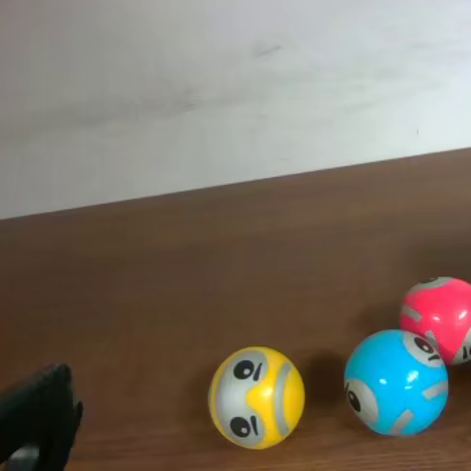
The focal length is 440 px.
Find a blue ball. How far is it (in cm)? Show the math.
Position in the image: (394, 377)
Opposite edges: (396, 329), (396, 435)
Size in the image = 435 - 329 = 106 px
Real size: about 5.7 cm
Distance from the camera = focal length * real size / size in the image = 440 * 5.7 / 106 = 23.7 cm
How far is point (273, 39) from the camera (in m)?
0.54
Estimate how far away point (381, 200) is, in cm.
52.0
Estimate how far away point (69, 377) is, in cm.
9.4
